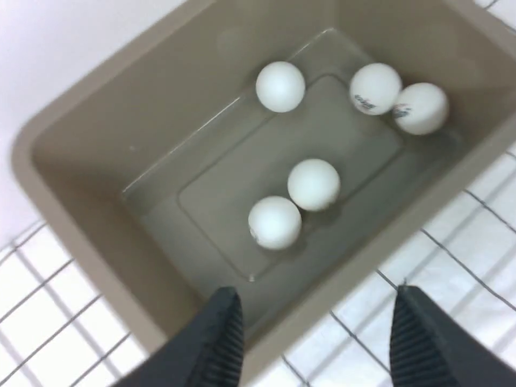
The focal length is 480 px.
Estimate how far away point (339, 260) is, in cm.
36.0
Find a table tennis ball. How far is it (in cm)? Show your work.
Pixel: (375, 81)
Edges: (362, 111), (386, 65)
Apparent size = √((386 − 362)² + (111 − 65)²) = 52 px
True size ≈ 3.9 cm
Depth = focal length × true size / apparent size = 480 × 3.9 / 52 = 36.0 cm
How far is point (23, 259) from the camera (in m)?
0.38
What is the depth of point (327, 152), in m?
0.39
